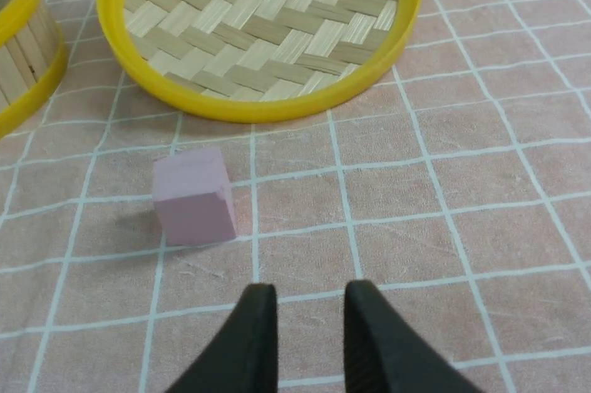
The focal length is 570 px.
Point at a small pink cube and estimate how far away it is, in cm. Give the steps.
Position in the image: (193, 198)
Opposite edges: (185, 151), (199, 244)
Apparent span = √((199 - 185)² + (244 - 151)²) = 94 px
Real span ≈ 4.7 cm
Depth = focal length · real span / apparent span = 570 · 4.7 / 94 = 28.5 cm
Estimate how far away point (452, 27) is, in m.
0.404
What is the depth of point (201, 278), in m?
0.269
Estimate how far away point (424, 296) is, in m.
0.245
